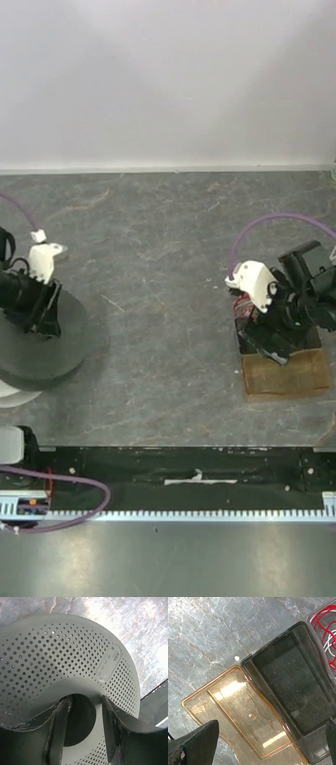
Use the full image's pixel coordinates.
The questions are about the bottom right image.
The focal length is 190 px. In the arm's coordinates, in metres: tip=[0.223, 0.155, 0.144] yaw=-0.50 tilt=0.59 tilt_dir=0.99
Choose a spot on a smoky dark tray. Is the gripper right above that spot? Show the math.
Smoky dark tray: at (299, 688)
Spot straight below the gripper: (267, 696)
Error right in the image ≈ 0.049 m
Error up in the image ≈ -0.003 m
Image right, in the arm's axes = (cos(yaw), sin(yaw)) = (cos(-0.50), sin(-0.50)) = (0.878, -0.479)
Image up, in the arm's axes = (-sin(yaw), cos(yaw)) = (0.479, 0.878)
Move = error right * image right + error up * image up = 0.049 * (0.878, -0.479) + (-0.003) * (0.479, 0.878) = (0.042, -0.026) m
Goal = tip + move = (0.223, 0.155) + (0.042, -0.026) = (0.265, 0.129) m
Distance to move = sqrt(0.042^2 + (-0.026)^2) = 0.049 m
Lined up (within 0.02 m)? 0.049 >= 0.02, so no
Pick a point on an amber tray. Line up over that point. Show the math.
Amber tray: at (243, 723)
Spot straight below the gripper: (267, 696)
Error right in the image ≈ -0.035 m
Error up in the image ≈ -0.057 m
Image right, in the arm's axes = (cos(yaw), sin(yaw)) = (cos(-0.50), sin(-0.50)) = (0.878, -0.479)
Image up, in the arm's axes = (-sin(yaw), cos(yaw)) = (0.479, 0.878)
Move = error right * image right + error up * image up = -0.035 * (0.878, -0.479) + (-0.057) * (0.479, 0.878) = (-0.058, -0.033) m
Goal = tip + move = (0.223, 0.155) + (-0.058, -0.033) = (0.165, 0.122) m
Distance to move = sqrt((-0.058)^2 + (-0.033)^2) = 0.067 m
Lined up to begin with (within 0.02 m)? 0.067 >= 0.02, so no
